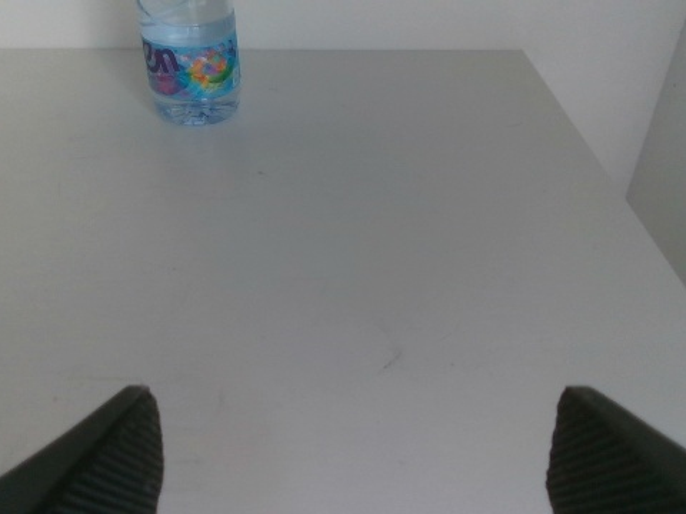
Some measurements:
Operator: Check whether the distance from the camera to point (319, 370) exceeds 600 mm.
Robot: no
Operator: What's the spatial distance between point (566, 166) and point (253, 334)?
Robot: 263 mm
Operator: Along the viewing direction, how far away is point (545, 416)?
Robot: 277 mm
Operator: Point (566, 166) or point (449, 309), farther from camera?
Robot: point (566, 166)
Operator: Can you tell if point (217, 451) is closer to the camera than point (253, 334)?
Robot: yes
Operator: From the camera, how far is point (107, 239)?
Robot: 363 mm
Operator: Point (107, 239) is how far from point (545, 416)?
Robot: 247 mm
